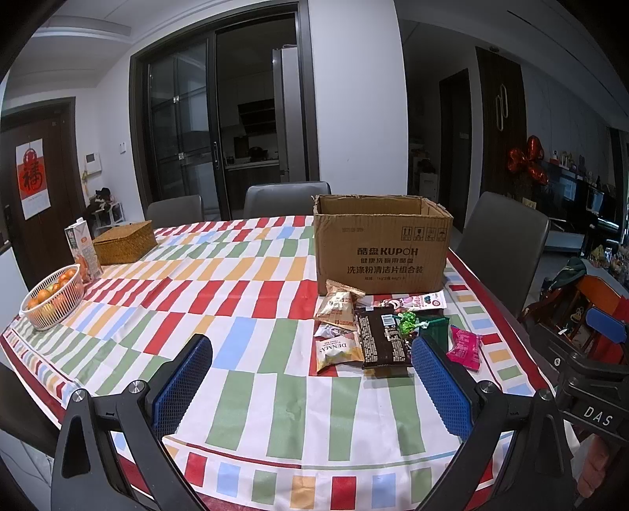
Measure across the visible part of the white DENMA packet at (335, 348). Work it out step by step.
Actual span ≈ 3.4 cm
Edges: (332, 337), (339, 363)
Apparent span = √((339 − 332)² + (363 − 337)²) = 27 px
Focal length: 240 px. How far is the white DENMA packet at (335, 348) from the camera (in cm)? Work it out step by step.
Distance from the camera = focal length × actual span ÷ apparent span = 240 × 3.4 ÷ 27 = 30.2 cm
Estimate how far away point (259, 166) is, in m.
3.330
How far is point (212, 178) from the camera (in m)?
1.685
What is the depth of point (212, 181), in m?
1.700
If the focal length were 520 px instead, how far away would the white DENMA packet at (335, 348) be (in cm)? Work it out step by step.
Distance from the camera = focal length × actual span ÷ apparent span = 520 × 3.4 ÷ 27 = 65.5 cm
